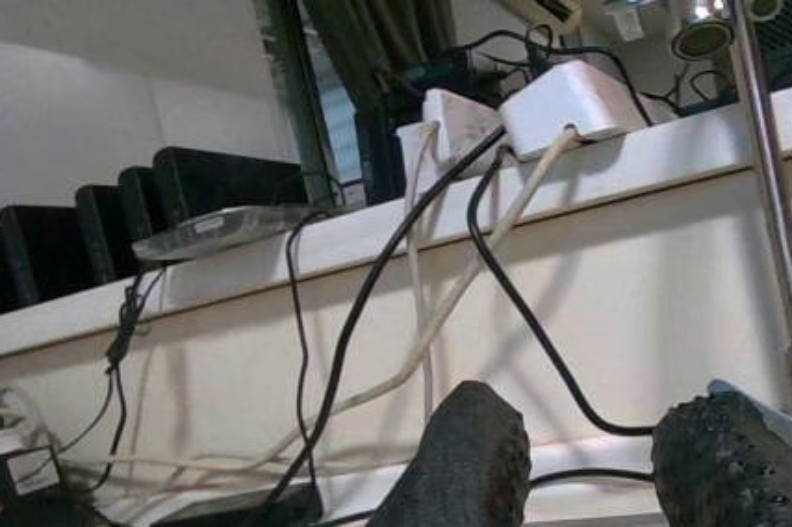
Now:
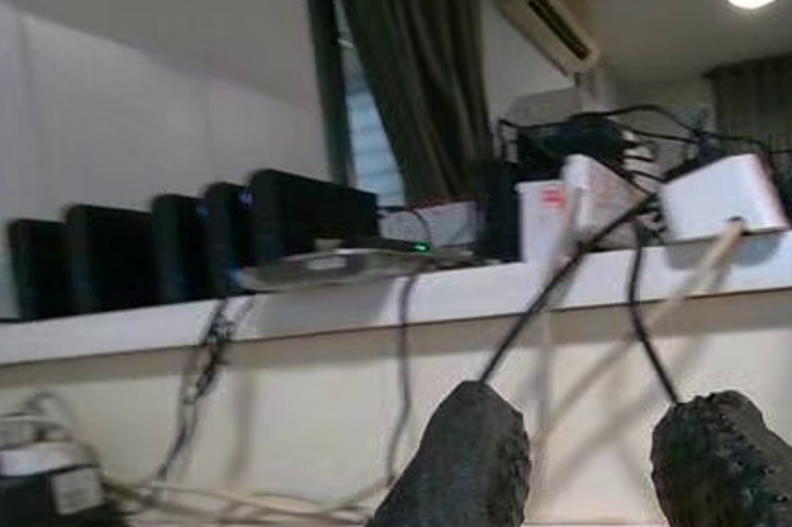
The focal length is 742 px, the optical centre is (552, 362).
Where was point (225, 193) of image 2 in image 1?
[137, 177]
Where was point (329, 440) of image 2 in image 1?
[253, 399]
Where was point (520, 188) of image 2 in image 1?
[399, 132]
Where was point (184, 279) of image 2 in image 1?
[113, 263]
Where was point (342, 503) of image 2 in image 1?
[267, 456]
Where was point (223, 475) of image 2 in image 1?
[169, 445]
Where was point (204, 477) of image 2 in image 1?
[153, 448]
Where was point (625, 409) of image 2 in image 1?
[512, 337]
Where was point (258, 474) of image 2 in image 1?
[197, 438]
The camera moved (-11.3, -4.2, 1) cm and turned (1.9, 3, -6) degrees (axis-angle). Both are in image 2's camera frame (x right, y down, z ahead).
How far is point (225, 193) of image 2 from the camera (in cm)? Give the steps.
Match in image 1: (137, 177)
Lens distortion: small
Without the rotation = (137, 177) rotated by (-1.9, -3, 6) degrees = (110, 152)
Shift in x = 110 - 225 = -115 px
Pixels from centre = 110 - 552 = -442 px
Depth = (focal length * move right - pixels from centre * move ahead) / shift = (742 * (-11.3) - (-442) * 1) / (-115) = (-8384.6 - (-442)) / (-115) = -7942.6 / (-115) = 69.1 cm
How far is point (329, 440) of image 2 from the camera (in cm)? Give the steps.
Match in image 1: (253, 399)
Lens distortion: small
Without the rotation = (253, 399) rotated by (-1.9, -3, 6) degrees = (203, 390)
Shift in x = 203 - 329 = -126 px
Pixels from centre = 203 - 552 = -349 px
Depth = (focal length * move right - pixels from centre * move ahead) / shift = (742 * (-11.3) - (-349) * 1) / (-126) = (-8384.6 - (-349)) / (-126) = -8035.6 / (-126) = 63.8 cm
